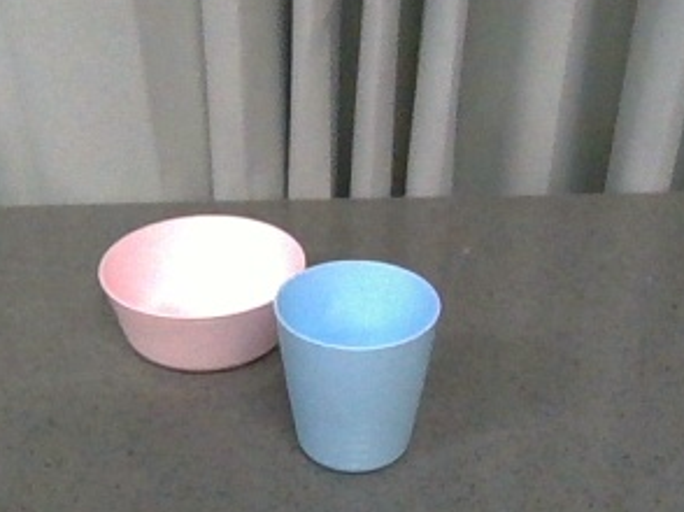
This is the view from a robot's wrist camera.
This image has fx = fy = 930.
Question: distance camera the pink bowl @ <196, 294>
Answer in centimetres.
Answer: 59.6

